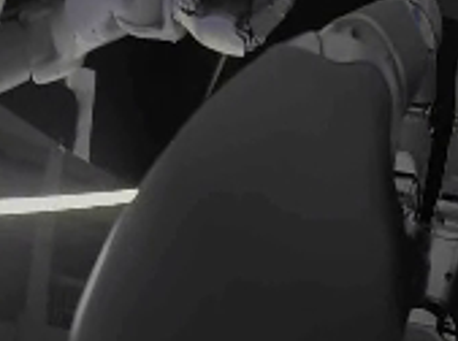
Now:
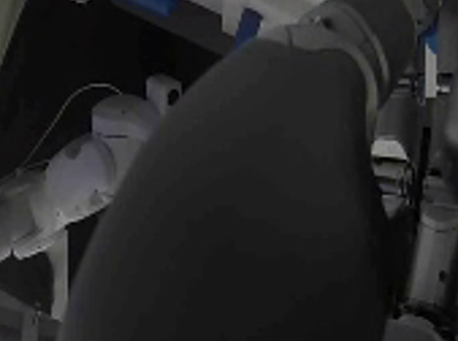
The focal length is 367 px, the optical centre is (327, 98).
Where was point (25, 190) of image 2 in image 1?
[47, 15]
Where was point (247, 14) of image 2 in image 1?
out of view
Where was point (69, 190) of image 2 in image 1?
[87, 13]
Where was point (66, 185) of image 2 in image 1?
[84, 7]
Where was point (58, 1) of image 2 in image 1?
out of view
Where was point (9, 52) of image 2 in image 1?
out of view
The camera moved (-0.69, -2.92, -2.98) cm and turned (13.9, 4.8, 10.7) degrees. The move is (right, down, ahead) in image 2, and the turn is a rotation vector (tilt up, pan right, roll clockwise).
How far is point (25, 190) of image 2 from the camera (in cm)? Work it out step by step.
Same point in image 1: (47, 15)
Lens distortion: too large to triangulate
Depth ≈ 45.8 cm
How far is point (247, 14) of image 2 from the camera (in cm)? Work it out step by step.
Same point in image 1: out of view, so can't triangulate
Depth ≈ 25.2 cm
